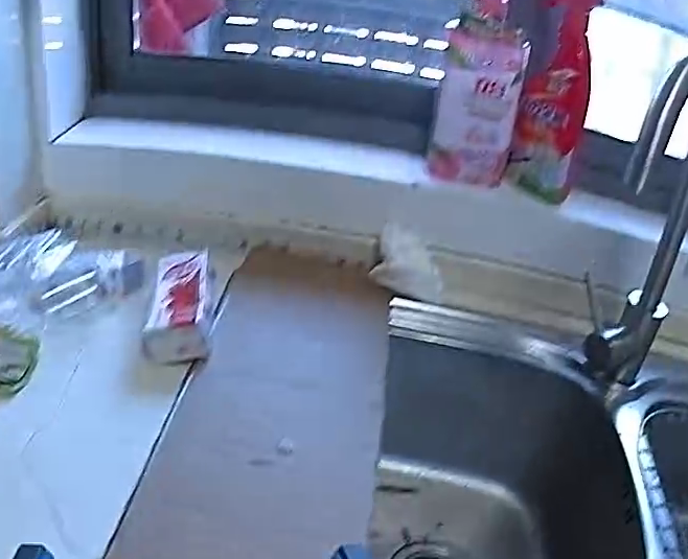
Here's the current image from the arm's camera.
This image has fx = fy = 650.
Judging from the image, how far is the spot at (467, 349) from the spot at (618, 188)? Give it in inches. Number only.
13.4
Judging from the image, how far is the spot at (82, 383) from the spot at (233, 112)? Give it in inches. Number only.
16.8
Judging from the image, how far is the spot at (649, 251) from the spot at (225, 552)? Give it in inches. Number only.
23.8
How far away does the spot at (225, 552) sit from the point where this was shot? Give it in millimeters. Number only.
379
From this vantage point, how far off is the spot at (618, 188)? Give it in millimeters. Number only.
806
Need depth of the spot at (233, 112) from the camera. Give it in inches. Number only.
31.3
